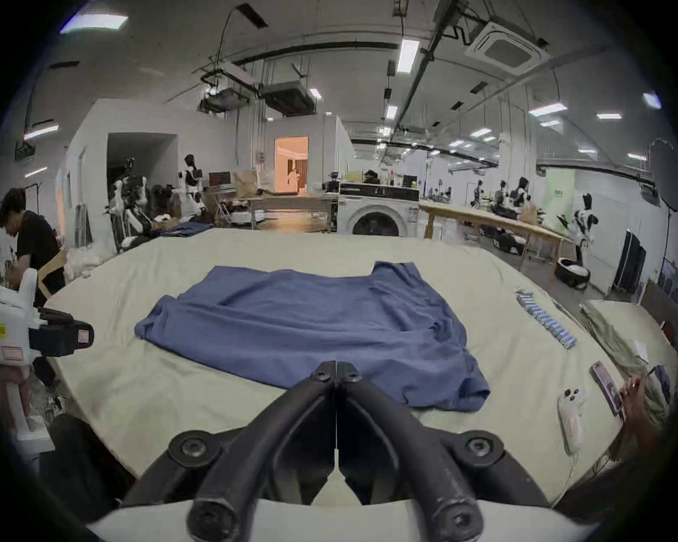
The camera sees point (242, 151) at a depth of 506.3 cm.
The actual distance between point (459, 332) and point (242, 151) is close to 675.8 cm.
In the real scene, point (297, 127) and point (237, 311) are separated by 674.2 cm, point to point.
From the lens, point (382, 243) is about 94.7 cm away.
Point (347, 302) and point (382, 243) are 57.8 cm apart.
